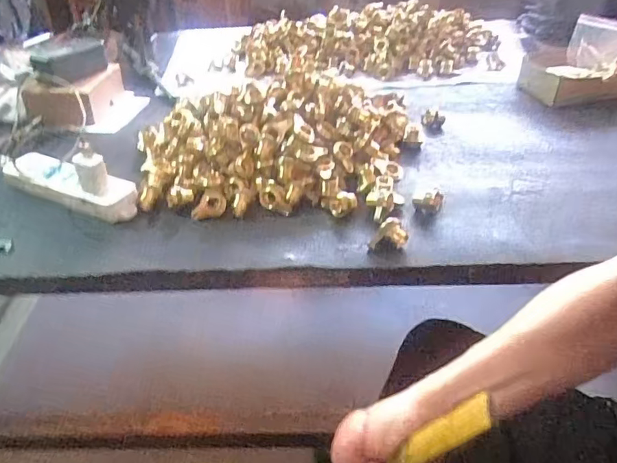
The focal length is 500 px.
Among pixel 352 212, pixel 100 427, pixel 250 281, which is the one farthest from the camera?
pixel 100 427

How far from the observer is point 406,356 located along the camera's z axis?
0.715 meters

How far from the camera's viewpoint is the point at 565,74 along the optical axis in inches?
35.65

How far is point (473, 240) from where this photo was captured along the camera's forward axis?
583 mm

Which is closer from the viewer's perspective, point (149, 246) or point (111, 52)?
point (149, 246)

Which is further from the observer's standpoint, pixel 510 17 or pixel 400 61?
pixel 510 17

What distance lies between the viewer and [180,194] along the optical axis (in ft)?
2.054

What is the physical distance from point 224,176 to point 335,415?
20.32 inches

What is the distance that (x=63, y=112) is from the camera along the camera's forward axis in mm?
847

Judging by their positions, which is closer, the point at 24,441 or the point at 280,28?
the point at 24,441

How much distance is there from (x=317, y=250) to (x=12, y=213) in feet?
1.311

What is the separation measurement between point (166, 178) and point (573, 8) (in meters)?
1.102

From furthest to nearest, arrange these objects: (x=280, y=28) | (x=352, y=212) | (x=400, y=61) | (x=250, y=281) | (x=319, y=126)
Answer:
(x=280, y=28)
(x=400, y=61)
(x=319, y=126)
(x=352, y=212)
(x=250, y=281)

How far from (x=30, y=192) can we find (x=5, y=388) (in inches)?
29.28

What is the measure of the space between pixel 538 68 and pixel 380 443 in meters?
0.822

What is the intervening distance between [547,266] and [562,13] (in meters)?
0.954

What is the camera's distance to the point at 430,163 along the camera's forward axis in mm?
729

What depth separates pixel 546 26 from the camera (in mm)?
1248

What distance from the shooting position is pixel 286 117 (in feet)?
2.199

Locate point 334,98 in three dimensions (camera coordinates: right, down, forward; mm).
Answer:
(37, -192, 719)

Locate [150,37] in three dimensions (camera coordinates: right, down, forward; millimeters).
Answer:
(-396, -485, 1232)

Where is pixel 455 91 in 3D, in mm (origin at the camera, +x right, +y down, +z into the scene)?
(288, -274, 985)

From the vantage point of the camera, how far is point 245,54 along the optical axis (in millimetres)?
1103
